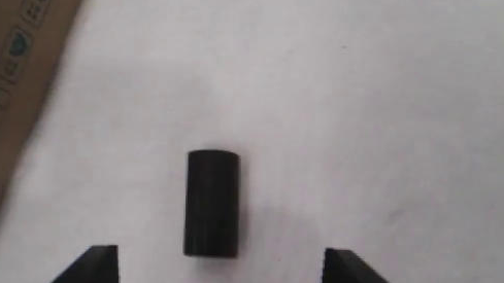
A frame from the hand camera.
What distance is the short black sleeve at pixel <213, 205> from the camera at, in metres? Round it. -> About 0.15 metres.
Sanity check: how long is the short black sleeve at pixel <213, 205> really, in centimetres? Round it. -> About 3 centimetres.
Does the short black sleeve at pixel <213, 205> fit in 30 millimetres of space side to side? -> Yes.
